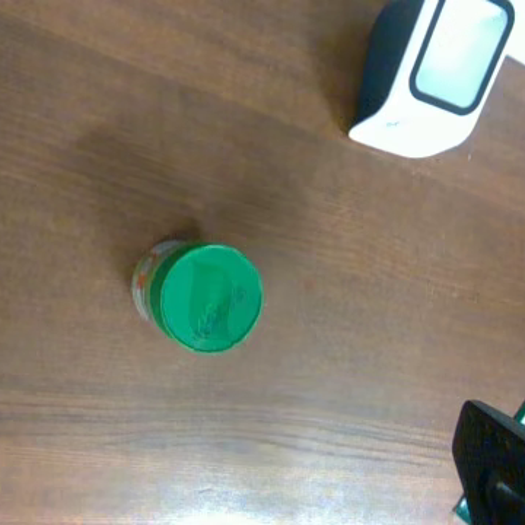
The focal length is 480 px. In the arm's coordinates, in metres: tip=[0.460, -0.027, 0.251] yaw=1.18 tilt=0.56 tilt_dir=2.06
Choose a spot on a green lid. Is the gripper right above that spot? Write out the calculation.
Green lid: pixel (210, 298)
Spot straight below the gripper: (87, 298)
Error right in the picture ≈ 0.062 m
Error up in the picture ≈ 0.006 m
Picture right, in the arm's axes = (cos(yaw), sin(yaw)) = (cos(1.18), sin(1.18)) = (0.381, 0.925)
Picture up, in the arm's axes = (-sin(yaw), cos(yaw)) = (-0.925, 0.381)
Move = error right × picture right + error up × picture up = 0.062 × (0.381, 0.925) + 0.006 × (-0.925, 0.381) = (0.018, 0.060) m
New position = tip + move = (0.460, -0.027) + (0.018, 0.060) = (0.478, 0.033) m
Length of the move = √(0.018² + 0.060²) = 0.063 m
Lined up (within 0.02 m)? 0.063 ≥ 0.02, so no
